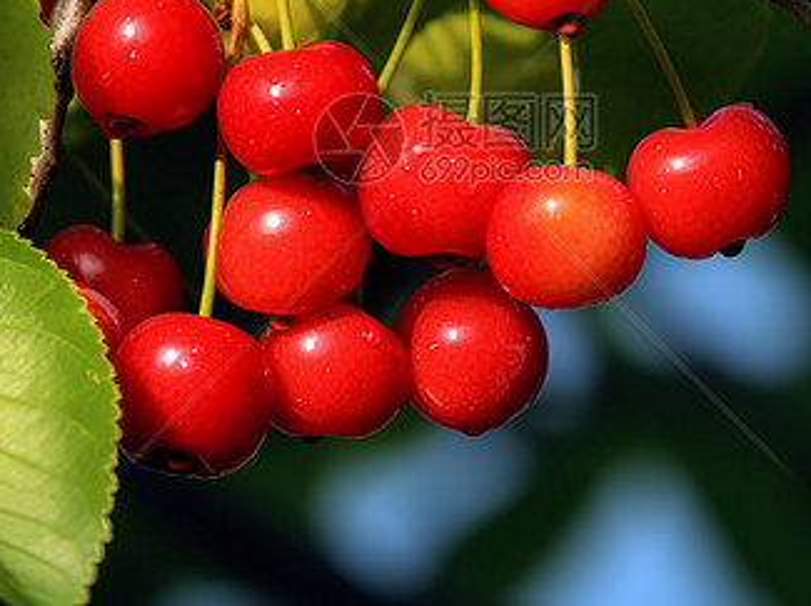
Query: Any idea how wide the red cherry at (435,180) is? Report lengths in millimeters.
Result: ~20 millimeters
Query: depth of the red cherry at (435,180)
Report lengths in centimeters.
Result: ~27.6 centimeters
